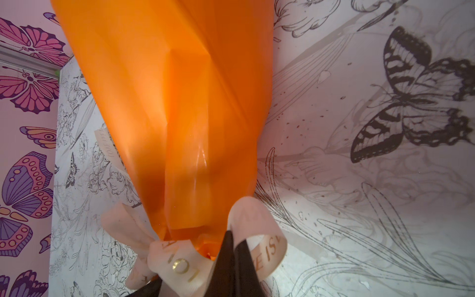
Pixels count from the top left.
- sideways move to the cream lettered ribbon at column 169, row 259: 37 mm left
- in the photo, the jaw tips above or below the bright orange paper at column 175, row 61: below
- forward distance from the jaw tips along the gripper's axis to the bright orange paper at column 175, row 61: 39 mm
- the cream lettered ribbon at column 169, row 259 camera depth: 100 mm
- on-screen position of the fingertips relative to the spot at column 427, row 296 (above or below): above
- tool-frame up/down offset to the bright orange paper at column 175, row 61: 84 mm up
